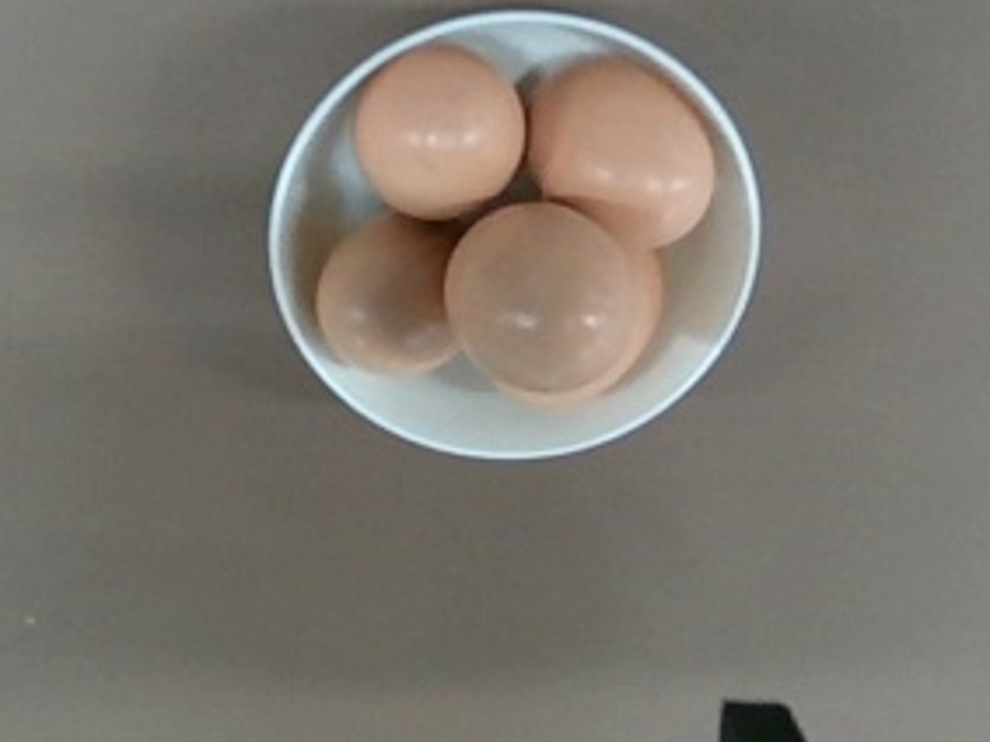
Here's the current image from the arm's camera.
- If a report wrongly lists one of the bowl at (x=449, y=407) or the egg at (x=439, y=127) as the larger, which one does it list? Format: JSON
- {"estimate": "the egg"}
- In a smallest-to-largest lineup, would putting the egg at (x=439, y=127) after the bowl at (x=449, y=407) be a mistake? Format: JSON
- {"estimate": "yes"}
